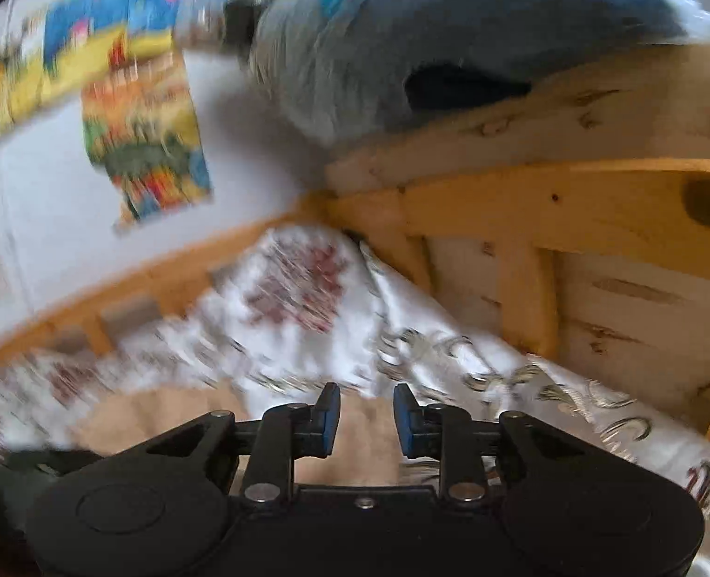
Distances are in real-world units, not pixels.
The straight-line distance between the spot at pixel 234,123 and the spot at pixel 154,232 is 290 mm.
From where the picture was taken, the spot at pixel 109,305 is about 576 mm away.
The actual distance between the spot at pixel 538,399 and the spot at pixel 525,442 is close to 123 mm.
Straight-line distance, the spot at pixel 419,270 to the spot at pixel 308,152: 465 mm.
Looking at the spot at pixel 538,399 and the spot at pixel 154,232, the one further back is the spot at pixel 154,232.
